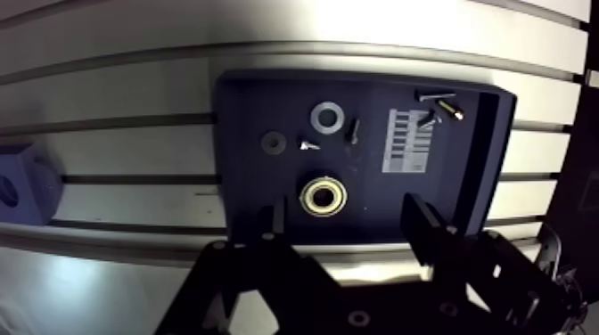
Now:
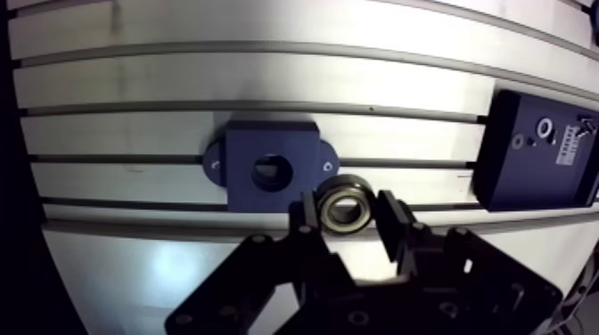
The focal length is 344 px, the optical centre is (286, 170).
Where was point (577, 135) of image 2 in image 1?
[421, 125]
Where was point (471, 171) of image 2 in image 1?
[213, 187]
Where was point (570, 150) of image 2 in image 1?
[410, 149]
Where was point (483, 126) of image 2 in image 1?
[210, 128]
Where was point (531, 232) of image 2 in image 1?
[365, 271]
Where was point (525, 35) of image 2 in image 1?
out of view
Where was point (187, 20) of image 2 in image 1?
out of view
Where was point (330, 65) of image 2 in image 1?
[29, 89]
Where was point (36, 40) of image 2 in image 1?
out of view
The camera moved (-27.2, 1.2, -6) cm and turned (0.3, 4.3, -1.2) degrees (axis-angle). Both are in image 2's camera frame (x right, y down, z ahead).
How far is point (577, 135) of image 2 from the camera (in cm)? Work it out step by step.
Match in image 1: (421, 125)
Lens distortion: too large to triangulate
Depth by eye ≈ 30.2 cm
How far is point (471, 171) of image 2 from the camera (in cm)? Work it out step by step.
Match in image 1: (213, 187)
Lens distortion: too large to triangulate
Depth by eye ≈ 32.2 cm
